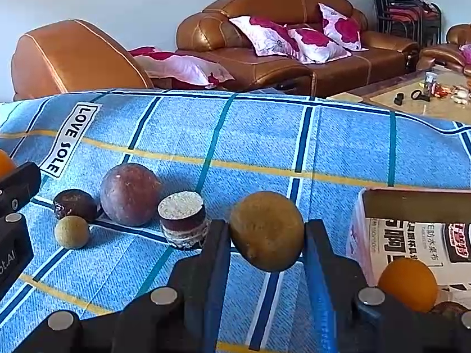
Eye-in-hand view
greater camera distance (the dark wrinkled fruit at column 129, row 190, the brown fruit at column 266, row 223): dark wrinkled fruit
